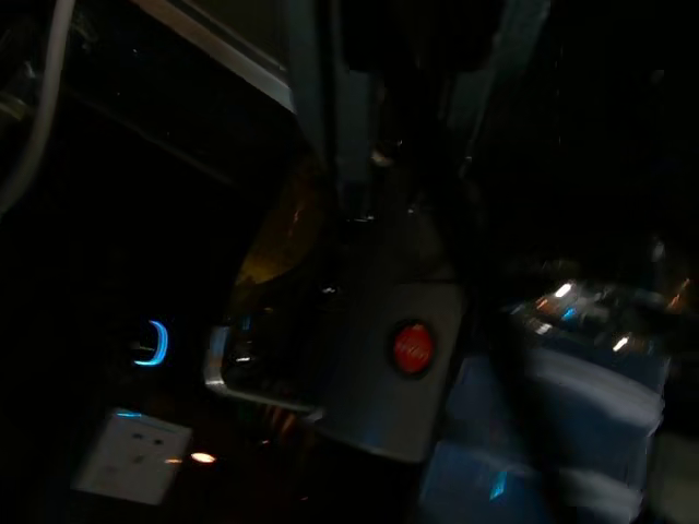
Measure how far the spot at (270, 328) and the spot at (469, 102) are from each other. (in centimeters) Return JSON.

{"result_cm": 41.0}

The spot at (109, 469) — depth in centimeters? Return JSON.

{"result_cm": 43.6}

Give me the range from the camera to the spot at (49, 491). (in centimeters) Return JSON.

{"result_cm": 41.7}

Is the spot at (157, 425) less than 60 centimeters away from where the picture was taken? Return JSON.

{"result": true}

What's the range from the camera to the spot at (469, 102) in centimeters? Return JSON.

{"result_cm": 7.4}

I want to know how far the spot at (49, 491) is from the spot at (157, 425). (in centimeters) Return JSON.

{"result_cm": 11.0}

